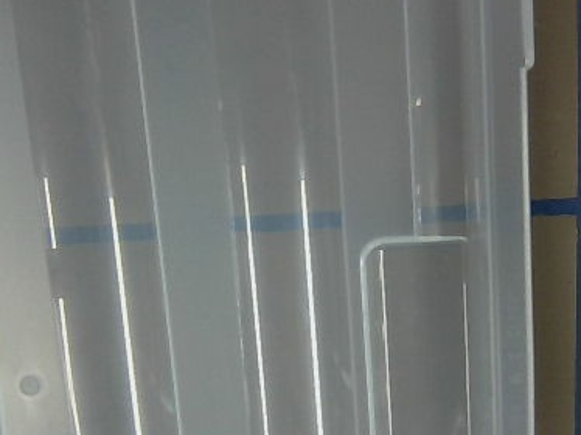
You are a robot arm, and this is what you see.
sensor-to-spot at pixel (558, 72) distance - 16 inches
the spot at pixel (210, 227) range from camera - 16 inches
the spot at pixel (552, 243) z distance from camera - 17 inches
